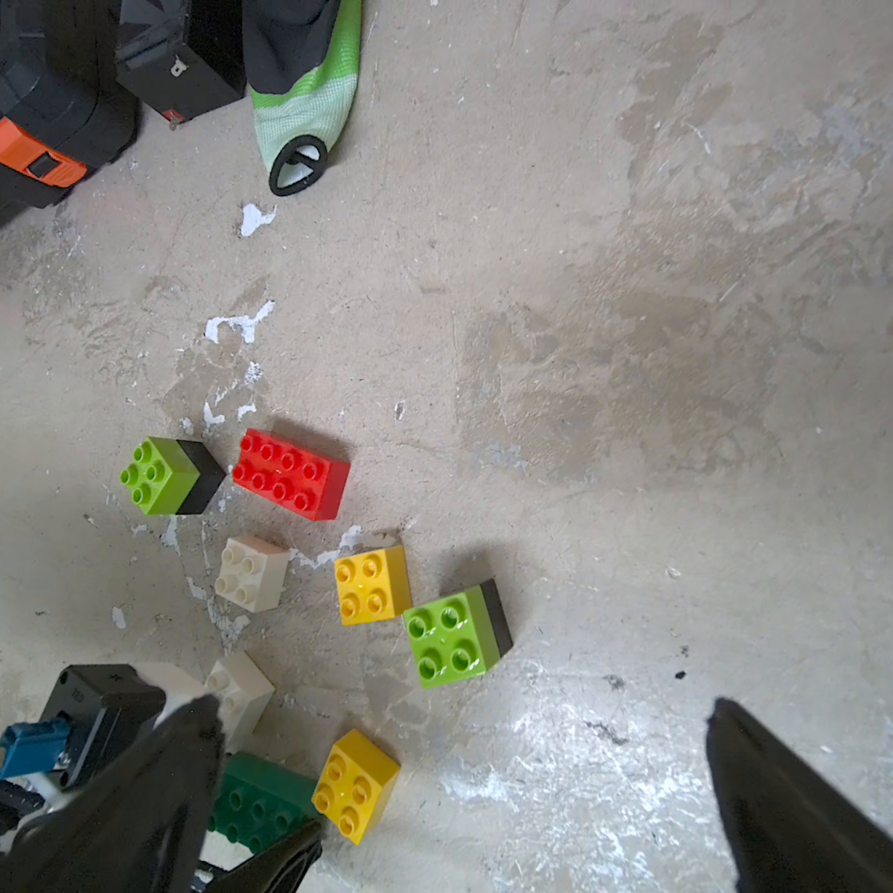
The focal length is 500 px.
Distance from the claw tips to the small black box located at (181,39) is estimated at 39 cm.
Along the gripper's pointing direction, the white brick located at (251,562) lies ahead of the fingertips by 16 cm.
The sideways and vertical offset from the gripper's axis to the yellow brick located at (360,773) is 5 cm to the left and 16 cm down.
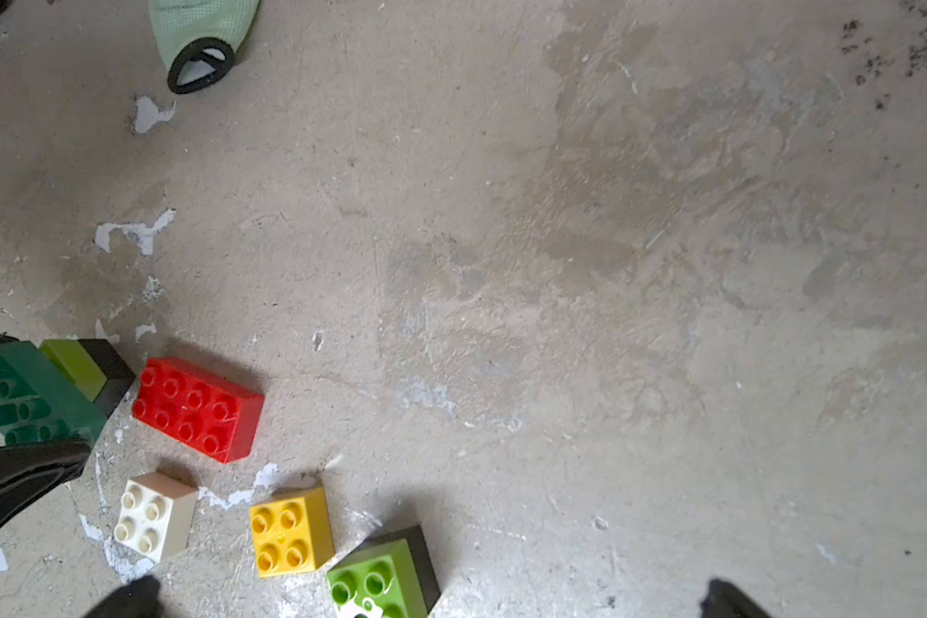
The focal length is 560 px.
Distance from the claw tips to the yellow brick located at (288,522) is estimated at 18 cm.
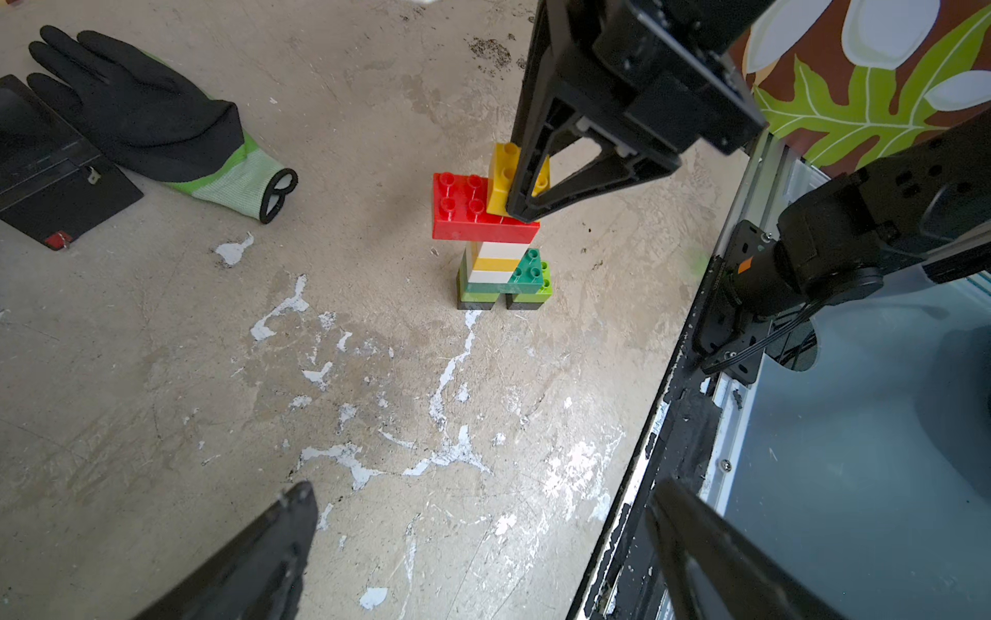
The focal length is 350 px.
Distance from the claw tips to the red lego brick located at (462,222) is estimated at 14 cm.
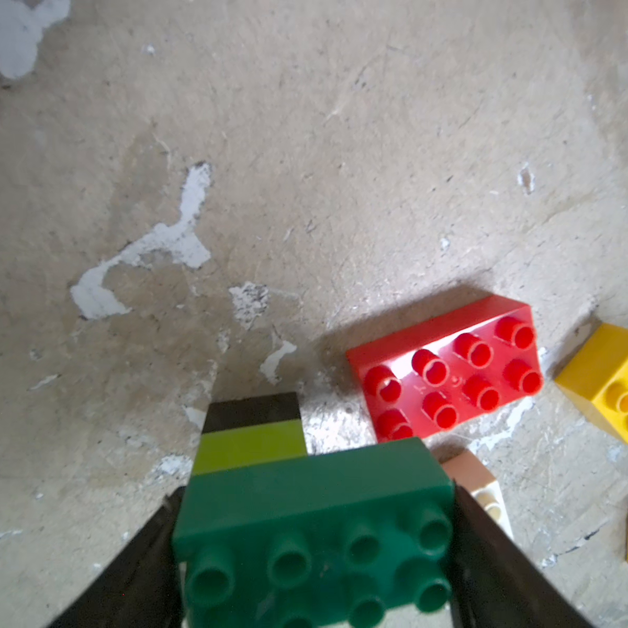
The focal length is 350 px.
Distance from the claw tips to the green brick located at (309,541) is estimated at 2 cm.
